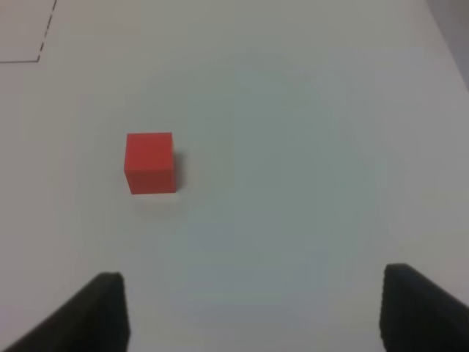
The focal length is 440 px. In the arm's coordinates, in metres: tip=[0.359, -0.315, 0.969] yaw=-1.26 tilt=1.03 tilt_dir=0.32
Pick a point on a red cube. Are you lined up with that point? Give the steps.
Red cube: pixel (149, 168)
Spot straight below the gripper: below the image
Gap right in the image ≈ -0.078 m
Gap up in the image ≈ 0.186 m
Image right, in the arm's axes = (cos(yaw), sin(yaw)) = (cos(-1.26), sin(-1.26)) = (0.306, -0.952)
Image up, in the arm's axes = (-sin(yaw), cos(yaw)) = (0.952, 0.306)
Move = gap right × image right + gap up × image up = -0.078 × (0.306, -0.952) + 0.186 × (0.952, 0.306) = (0.153, 0.131) m
Target = tip + move = (0.359, -0.315) + (0.153, 0.131) = (0.512, -0.184) m
Distance to move = √(0.153² + 0.131²) = 0.201 m
Lined up (within 0.02 m)? 0.201 ≥ 0.02, so no
